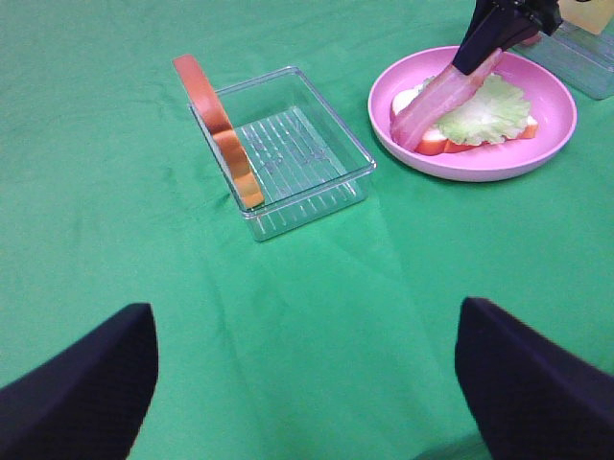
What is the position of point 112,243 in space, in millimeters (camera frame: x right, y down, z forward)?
(-186, 34, 461)

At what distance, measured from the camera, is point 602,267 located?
40.0 cm

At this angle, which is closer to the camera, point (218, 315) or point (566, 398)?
point (566, 398)

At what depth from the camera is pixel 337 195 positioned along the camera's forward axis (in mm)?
466

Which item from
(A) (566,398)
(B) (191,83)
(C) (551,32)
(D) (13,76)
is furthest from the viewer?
(D) (13,76)

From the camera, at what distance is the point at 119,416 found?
0.099m

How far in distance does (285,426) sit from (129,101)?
453 millimetres

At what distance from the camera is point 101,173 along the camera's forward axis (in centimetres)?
52.7

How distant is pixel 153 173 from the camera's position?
0.520 metres

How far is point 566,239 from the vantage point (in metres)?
0.421

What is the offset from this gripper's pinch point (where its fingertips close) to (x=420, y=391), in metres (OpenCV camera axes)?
(0.084, 0.101, 0.226)

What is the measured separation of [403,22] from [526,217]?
37.1 cm

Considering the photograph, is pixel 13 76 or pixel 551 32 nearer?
pixel 551 32

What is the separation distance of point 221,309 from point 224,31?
1.524 ft

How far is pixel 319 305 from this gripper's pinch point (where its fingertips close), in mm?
282

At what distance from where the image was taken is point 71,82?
649mm

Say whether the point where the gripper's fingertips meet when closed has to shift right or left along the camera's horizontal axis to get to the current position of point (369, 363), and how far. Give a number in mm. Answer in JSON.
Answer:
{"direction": "right", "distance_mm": 49}

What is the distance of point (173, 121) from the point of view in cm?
57.7

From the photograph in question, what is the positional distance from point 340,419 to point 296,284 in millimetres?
117

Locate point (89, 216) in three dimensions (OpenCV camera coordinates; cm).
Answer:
(-22.0, 0.7, 48.7)

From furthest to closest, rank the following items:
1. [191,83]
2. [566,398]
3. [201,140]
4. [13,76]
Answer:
[13,76], [201,140], [191,83], [566,398]

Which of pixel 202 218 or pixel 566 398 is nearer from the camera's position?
pixel 566 398

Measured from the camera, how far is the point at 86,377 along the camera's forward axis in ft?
0.279

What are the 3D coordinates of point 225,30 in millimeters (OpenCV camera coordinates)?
(-118, -266, 708)

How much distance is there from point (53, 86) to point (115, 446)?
0.663 metres

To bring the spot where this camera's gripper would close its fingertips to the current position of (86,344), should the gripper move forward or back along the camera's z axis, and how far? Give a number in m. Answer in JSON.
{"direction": "back", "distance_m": 0.027}

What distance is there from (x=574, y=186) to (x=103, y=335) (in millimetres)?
472
